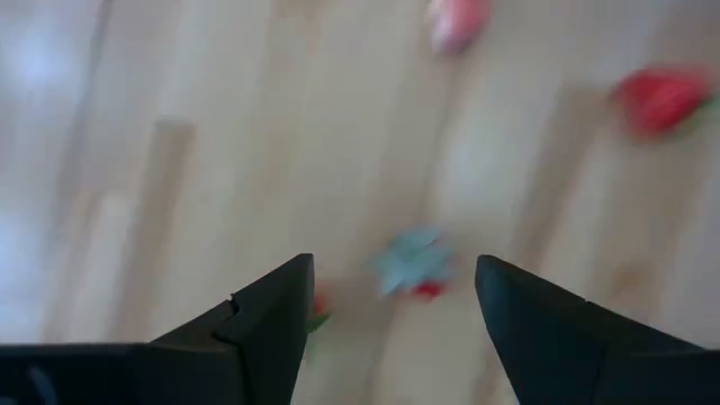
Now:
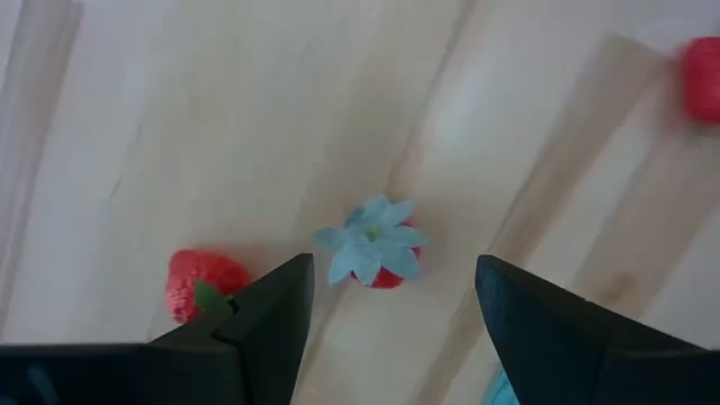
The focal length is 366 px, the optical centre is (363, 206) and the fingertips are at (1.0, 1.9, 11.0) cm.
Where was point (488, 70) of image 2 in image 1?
[478, 122]
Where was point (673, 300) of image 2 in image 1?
[680, 283]
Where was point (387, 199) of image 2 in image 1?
[417, 229]
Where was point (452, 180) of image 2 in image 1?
[465, 208]
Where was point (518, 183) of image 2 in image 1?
[518, 203]
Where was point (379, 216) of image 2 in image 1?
[412, 242]
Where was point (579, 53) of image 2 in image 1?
[544, 100]
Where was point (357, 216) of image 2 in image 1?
[395, 245]
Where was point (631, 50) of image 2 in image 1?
[583, 91]
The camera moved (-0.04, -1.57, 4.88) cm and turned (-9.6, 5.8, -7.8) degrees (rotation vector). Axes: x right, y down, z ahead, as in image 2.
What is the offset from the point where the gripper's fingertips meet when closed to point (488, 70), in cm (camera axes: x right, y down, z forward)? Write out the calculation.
In image 1: (478, 122)
Lens distortion: small
With the camera's turn undone = (478, 122) rotated by (9.6, -5.8, 7.8) degrees = (458, 72)
Parallax in x = 458 − 488 = -30 px
Pixels from centre = 458 − 363 = 95 px
Depth = (focal length × move right − pixels from centre × move ahead) / parallax = (366 × (-0.04) − 95 × 4.88) / (-30) = (-14.64 − 463.6) / (-30) = -478.24 / (-30) = 15.9 cm
Right of the camera = (x − centre x) × depth / focal length = (488 − 363) × 15.9 / 366 = 5.4 cm
Down from the camera = (y − centre y) × depth / focal length = (70 − 206) × 15.9 / 366 = -5.9 cm
From the fingertips = (right, down, depth) − fingertips = (5.4, -5.9, 15.9) − (1.0, 1.9, 11.0) = (4.4, -7.8, 4.9) cm
Between the fingers? no
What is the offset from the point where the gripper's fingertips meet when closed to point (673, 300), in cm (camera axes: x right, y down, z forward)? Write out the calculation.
In image 1: (680, 283)
Lens distortion: small
With the camera's turn undone = (680, 283) rotated by (9.6, -5.8, 7.8) degrees = (605, 253)
Parallax in x = 605 − 673 = -68 px
Pixels from centre = 605 − 363 = 242 px
Depth = (focal length × move right − pixels from centre × move ahead) / parallax = (366 × (-0.04) − 242 × 4.88) / (-68) = (-14.64 − 1180.96) / (-68) = -1195.6 / (-68) = 17.6 cm
Right of the camera ≈ 15.2 cm
Down from the camera ≈ 4.6 cm
From the fingertips = (right, down, depth) − fingertips = (15.2, 4.6, 17.6) − (1.0, 1.9, 11.0) = (14.2, 2.7, 6.6) cm
Between the fingers? no
